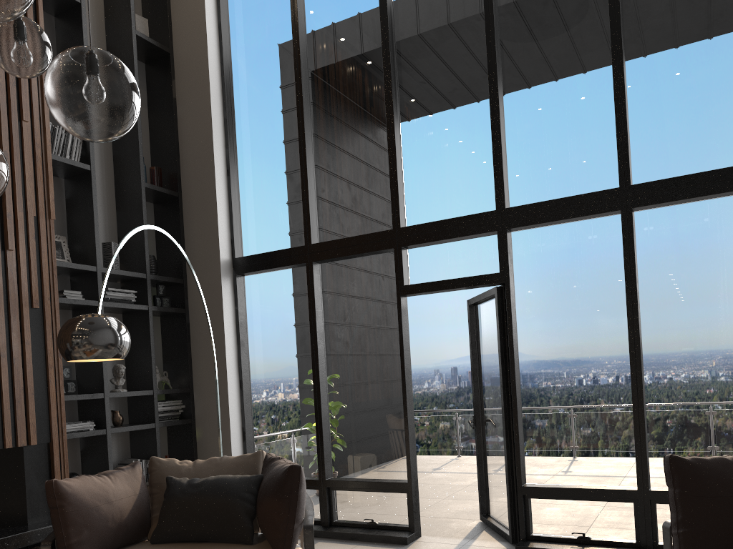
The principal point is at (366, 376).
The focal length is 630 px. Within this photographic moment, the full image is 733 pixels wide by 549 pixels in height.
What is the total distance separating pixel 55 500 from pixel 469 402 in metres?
20.4

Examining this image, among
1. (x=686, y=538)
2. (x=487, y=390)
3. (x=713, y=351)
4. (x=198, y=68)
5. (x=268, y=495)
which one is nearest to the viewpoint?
(x=686, y=538)

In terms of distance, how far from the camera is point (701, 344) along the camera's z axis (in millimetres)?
4120

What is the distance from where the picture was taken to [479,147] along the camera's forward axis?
4.80m

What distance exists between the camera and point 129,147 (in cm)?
555

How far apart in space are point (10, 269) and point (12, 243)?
0.18m

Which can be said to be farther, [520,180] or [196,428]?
[196,428]

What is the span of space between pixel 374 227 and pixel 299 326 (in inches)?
43.9

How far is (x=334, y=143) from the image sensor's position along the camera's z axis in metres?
5.42

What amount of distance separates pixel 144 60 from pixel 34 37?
190 inches

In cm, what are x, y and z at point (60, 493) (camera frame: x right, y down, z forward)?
(-164, 63, 335)

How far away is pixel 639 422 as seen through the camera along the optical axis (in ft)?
13.8

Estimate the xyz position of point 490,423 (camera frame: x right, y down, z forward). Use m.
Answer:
(1.04, 0.39, 5.24)

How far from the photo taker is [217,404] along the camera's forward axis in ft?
15.7

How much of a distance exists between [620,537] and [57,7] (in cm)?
599

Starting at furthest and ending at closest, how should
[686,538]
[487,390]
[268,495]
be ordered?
[487,390]
[268,495]
[686,538]

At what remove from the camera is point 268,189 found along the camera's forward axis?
18.9ft

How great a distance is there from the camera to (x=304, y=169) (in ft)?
17.9

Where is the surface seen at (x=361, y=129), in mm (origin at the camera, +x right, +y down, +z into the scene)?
(-45, -2084, 5288)

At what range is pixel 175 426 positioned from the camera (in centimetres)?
599

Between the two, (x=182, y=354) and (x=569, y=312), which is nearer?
(x=569, y=312)

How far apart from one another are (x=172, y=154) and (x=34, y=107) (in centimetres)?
155

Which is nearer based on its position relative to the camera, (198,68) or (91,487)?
(91,487)
